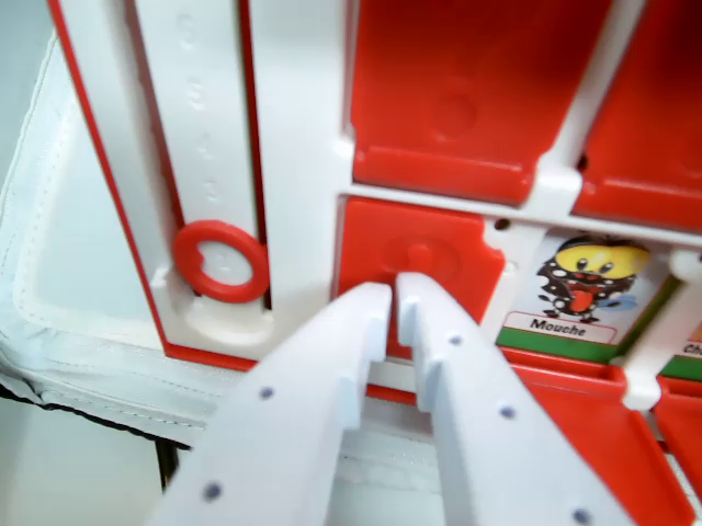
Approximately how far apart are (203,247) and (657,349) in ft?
0.294

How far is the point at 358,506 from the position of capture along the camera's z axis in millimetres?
104

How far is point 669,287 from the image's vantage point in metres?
0.069

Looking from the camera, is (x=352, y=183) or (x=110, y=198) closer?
(x=352, y=183)

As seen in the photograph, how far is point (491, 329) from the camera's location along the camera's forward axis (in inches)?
2.98

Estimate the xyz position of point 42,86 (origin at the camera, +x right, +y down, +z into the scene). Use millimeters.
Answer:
(-98, -52, 120)

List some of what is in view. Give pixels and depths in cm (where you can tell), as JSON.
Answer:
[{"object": "white-framed game board", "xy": [302, 132], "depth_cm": 5.6}, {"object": "uncovered card", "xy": [581, 288], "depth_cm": 7.3}, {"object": "red ring", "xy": [223, 260]}]

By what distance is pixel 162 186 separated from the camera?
0.069 m

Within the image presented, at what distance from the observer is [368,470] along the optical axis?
99mm

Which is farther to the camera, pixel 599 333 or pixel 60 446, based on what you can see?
pixel 60 446

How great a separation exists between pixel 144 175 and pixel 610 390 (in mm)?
96

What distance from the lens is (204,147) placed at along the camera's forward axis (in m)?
0.062

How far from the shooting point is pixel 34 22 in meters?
0.116

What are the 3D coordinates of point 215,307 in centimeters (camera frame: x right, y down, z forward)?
(-3.0, 1.3, 8.4)

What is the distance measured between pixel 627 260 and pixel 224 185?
7.2cm

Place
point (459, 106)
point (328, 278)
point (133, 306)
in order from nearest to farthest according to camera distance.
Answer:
point (459, 106)
point (328, 278)
point (133, 306)

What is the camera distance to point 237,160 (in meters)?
0.062

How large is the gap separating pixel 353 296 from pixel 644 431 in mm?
58
